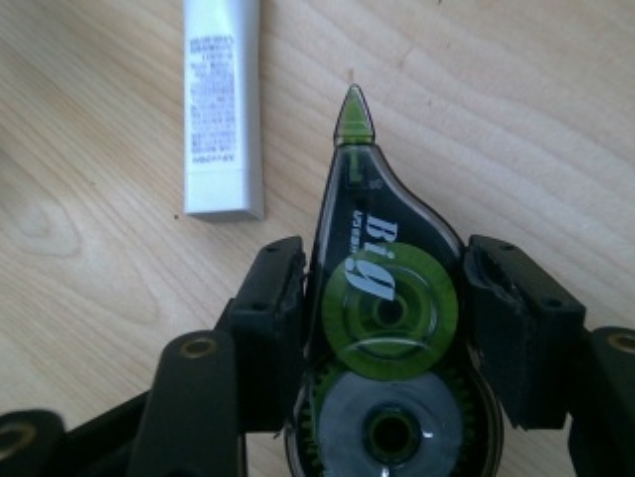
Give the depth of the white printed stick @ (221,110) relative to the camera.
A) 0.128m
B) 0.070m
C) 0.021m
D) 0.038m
A)
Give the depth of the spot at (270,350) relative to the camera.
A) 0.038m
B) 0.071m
B)
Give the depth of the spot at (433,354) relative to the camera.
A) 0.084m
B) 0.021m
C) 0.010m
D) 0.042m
A)
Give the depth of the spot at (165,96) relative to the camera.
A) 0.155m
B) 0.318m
A)
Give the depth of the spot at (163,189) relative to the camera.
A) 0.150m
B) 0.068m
A)
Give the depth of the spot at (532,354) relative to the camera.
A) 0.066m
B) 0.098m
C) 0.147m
A)
